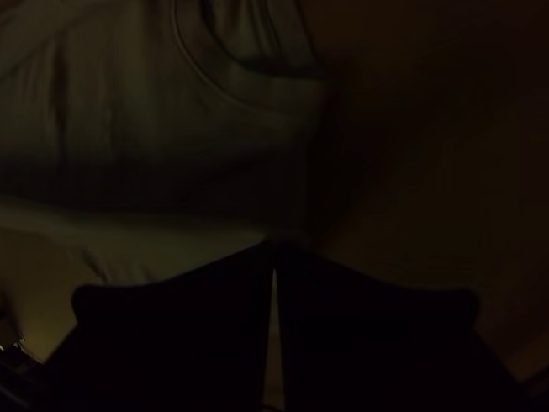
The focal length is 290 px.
Between the spot at pixel 425,134 and the spot at pixel 250,203, what's the distance?
1) 15.9 centimeters
2) 11.2 centimeters
3) 7.9 centimeters

2) 11.2 centimeters

Is the spot at pixel 345,15 more than 20 centimeters from where the picture was taken?
1) No
2) Yes

1) No

Please tell me the depth of the spot at pixel 454,150 as seen from the camera.
1) 7.4 centimeters
2) 10.6 centimeters
3) 15.2 centimeters
4) 5.1 centimeters

3) 15.2 centimeters

What depth would a depth sensor at the camera report for the spot at pixel 498,176?
1) 14.9 centimeters
2) 8.1 centimeters

1) 14.9 centimeters

Tell me the distance from the viewpoint to the spot at pixel 425,134.
1) 3.3 centimeters
2) 15.3 centimeters
3) 7.2 centimeters
4) 32.8 centimeters

2) 15.3 centimeters

Is the spot at pixel 414,128 at less than 8 centimeters from the camera?
1) No
2) Yes

1) No

i need the depth for the spot at pixel 250,203
1) 16.0 centimeters
2) 7.2 centimeters
3) 10.7 centimeters

1) 16.0 centimeters

